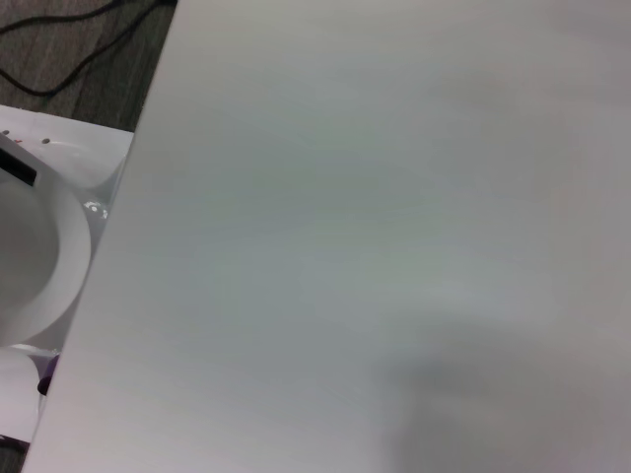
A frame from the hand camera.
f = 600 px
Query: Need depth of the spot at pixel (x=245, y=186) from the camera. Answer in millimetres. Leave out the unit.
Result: 217
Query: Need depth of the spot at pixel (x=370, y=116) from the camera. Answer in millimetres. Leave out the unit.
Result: 221
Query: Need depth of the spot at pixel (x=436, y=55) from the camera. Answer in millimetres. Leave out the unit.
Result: 226
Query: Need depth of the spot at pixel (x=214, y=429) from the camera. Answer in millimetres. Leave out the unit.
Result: 198
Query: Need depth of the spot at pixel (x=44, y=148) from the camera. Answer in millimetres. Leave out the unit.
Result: 774
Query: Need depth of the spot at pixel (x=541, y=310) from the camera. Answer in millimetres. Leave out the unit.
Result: 202
